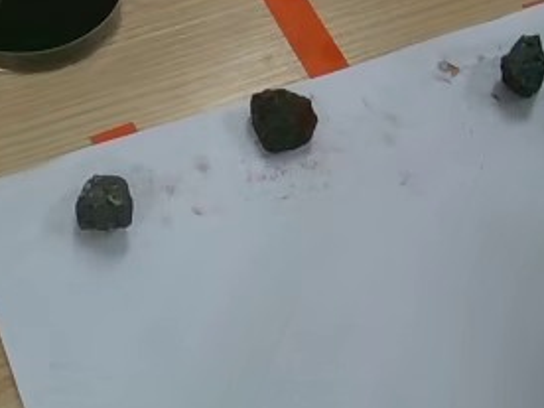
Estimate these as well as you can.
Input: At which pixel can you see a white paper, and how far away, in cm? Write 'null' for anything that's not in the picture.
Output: <336, 383>, 28.4 centimeters
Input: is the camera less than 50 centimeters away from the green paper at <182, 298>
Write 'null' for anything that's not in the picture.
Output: null
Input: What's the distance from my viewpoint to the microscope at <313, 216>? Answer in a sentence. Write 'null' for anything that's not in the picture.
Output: null
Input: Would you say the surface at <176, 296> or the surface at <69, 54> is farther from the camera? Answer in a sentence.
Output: Comparing the surface at <69, 54> and the surface at <176, 296>, the more distant object is the surface at <69, 54>.
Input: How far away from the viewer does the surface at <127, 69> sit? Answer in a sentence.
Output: The surface at <127, 69> sits 34.7 centimeters from the camera.
